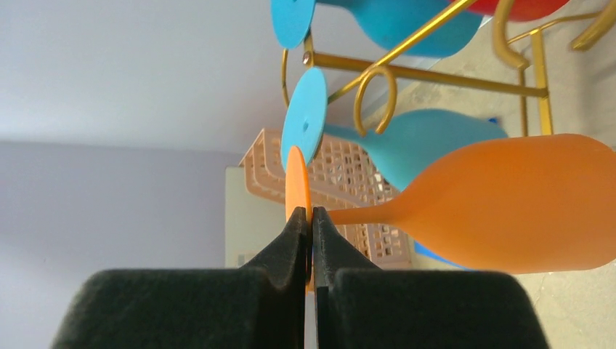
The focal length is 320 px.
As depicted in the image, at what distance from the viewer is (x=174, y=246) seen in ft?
2.690

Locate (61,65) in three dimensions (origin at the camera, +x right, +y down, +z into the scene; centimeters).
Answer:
(-38.5, -17.5, 47.5)

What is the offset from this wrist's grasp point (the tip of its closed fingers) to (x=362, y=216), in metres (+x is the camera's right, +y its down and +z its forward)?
(0.026, 0.003, 0.005)

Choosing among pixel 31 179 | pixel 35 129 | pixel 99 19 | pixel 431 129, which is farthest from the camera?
pixel 31 179

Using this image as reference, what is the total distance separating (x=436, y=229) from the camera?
0.160 meters

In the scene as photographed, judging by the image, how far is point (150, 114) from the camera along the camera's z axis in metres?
0.660

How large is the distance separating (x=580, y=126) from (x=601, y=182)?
255mm

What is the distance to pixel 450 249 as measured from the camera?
16.6 cm

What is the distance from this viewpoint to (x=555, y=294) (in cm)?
37.5

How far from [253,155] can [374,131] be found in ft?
1.378

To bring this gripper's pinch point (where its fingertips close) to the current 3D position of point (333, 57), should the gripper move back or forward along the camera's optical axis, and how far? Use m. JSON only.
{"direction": "forward", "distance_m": 0.073}

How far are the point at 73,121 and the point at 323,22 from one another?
568 mm

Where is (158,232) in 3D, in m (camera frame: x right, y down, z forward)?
(-0.403, 0.136, 0.814)

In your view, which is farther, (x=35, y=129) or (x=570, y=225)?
(x=35, y=129)

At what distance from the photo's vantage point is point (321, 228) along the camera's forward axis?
4.36 inches

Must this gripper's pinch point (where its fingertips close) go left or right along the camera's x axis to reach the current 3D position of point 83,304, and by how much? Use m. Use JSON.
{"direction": "left", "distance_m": 0.022}

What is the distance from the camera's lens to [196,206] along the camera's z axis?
0.867m

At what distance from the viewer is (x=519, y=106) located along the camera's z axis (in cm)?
41.7

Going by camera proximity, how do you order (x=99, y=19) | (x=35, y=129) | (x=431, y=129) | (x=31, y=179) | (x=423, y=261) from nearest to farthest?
(x=431, y=129)
(x=99, y=19)
(x=423, y=261)
(x=35, y=129)
(x=31, y=179)

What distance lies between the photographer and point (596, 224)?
0.162m

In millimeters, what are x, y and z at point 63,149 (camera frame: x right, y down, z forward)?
(-625, -76, 778)

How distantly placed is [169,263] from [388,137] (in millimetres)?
757

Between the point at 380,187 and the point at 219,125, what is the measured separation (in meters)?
0.400

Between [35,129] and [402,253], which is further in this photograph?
[35,129]

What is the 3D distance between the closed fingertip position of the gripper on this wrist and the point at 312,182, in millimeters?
418

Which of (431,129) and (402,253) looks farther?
(402,253)

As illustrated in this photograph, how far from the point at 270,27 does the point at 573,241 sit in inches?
16.75
